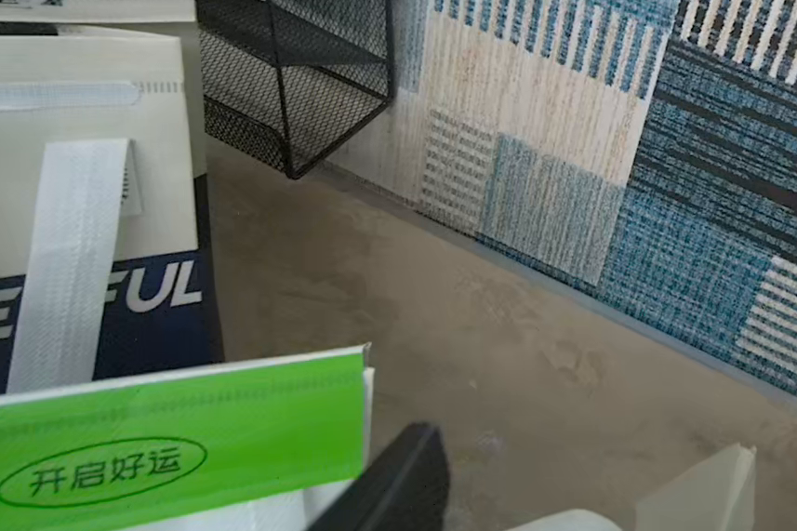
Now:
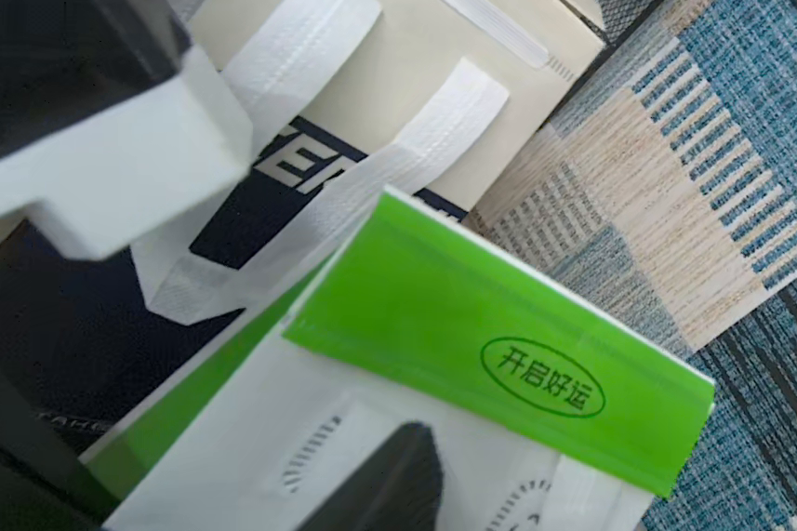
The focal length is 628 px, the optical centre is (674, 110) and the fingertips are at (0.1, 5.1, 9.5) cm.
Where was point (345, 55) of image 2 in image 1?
out of view
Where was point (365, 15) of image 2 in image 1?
out of view
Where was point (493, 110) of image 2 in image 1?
[118, 163]
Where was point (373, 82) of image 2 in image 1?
out of view
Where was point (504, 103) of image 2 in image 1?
[128, 150]
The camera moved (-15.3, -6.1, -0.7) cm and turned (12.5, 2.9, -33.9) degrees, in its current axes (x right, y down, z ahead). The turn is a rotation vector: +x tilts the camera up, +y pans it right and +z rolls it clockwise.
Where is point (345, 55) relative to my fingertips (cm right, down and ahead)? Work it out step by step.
Same point in image 1: out of view, so can't triangulate
Depth by eye ≈ 21.3 cm
Right of the camera ≈ -11.2 cm
Down from the camera ≈ -1.7 cm
Offset = (right, down, depth) − fingertips = (-11.2, -1.7, 21.3) − (0.1, 5.1, 9.5) = (-11.3, -6.8, 11.8) cm
Between the fingers? no
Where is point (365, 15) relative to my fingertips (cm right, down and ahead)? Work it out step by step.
Same point in image 1: out of view, so can't triangulate
Depth by eye ≈ 21.9 cm
Right of the camera ≈ -10.8 cm
Down from the camera ≈ -3.1 cm
Offset = (right, down, depth) − fingertips = (-10.8, -3.1, 21.9) − (0.1, 5.1, 9.5) = (-10.9, -8.2, 12.4) cm
Between the fingers? no
